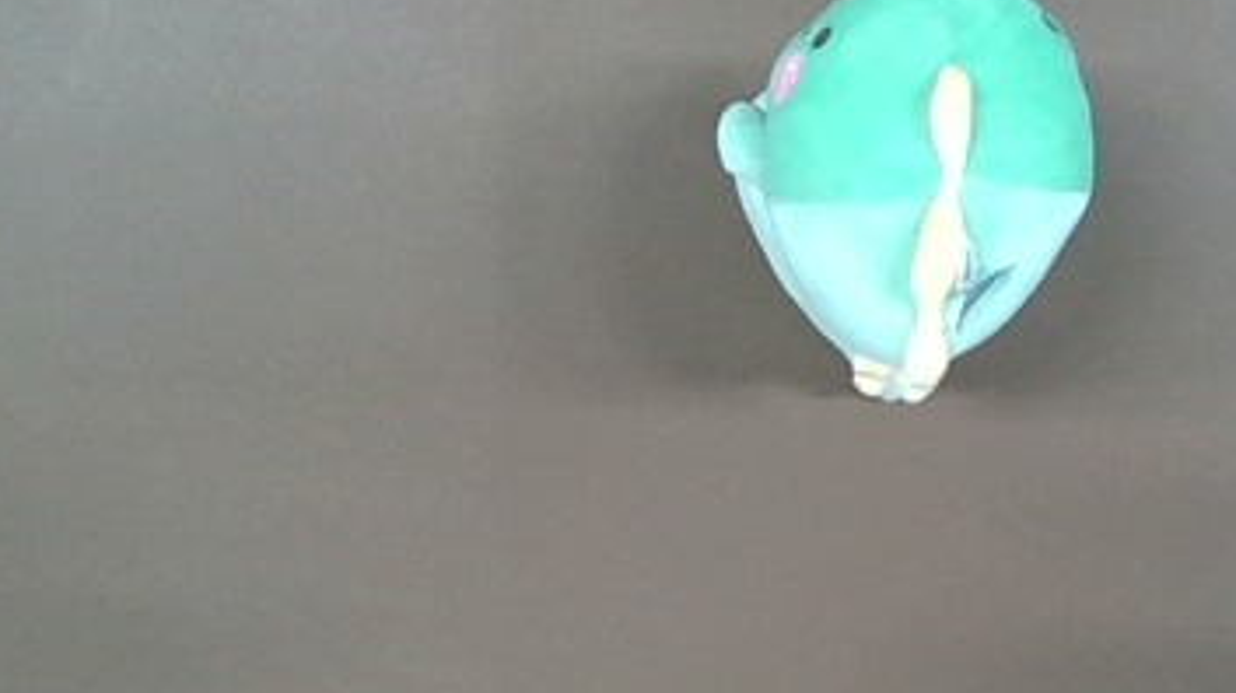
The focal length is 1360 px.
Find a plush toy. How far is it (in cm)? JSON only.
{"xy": [908, 162], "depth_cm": 38.7}
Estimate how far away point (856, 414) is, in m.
0.58
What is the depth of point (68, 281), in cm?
58.2
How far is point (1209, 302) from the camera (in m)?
0.57
